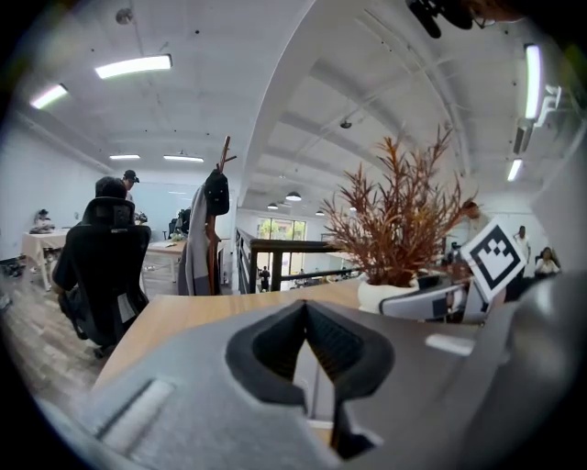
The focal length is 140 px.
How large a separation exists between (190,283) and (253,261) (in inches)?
17.66

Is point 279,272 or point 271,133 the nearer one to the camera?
point 279,272

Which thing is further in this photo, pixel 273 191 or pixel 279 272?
pixel 273 191

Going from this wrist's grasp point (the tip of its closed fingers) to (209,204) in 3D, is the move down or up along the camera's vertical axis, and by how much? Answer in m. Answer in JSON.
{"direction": "up", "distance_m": 0.233}

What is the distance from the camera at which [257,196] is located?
20.064 feet

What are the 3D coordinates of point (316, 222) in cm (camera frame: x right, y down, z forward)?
(93.3, -49.5, 669.1)

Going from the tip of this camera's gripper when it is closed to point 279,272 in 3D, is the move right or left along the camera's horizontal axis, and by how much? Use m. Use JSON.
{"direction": "left", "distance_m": 0.124}

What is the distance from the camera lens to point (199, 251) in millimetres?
761

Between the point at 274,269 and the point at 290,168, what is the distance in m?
4.938

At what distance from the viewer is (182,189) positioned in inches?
151.62

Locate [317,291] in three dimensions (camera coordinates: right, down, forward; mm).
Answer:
(115, 338, 754)

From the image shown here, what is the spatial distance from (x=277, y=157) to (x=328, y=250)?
417.4cm

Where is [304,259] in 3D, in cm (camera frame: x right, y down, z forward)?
(35.1, 130.7, 668.0)

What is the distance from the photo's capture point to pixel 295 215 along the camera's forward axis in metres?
6.544

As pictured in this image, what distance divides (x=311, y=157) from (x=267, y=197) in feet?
9.167

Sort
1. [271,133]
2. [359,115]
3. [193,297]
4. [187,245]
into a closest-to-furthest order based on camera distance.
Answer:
[193,297] → [187,245] → [271,133] → [359,115]

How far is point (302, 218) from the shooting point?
261.48 inches

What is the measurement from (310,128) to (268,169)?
2.494 metres

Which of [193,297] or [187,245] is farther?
[187,245]

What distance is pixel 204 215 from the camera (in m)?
0.787

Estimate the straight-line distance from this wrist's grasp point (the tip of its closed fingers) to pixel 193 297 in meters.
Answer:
0.643

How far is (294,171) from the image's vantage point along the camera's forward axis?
5.079 metres

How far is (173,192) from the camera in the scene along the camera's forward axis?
3720 millimetres

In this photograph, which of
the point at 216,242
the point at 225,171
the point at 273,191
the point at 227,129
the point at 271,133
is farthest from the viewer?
the point at 273,191

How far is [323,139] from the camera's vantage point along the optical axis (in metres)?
3.373

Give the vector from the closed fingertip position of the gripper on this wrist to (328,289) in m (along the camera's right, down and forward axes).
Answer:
(0.180, 0.292, 0.681)

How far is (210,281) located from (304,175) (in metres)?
5.483
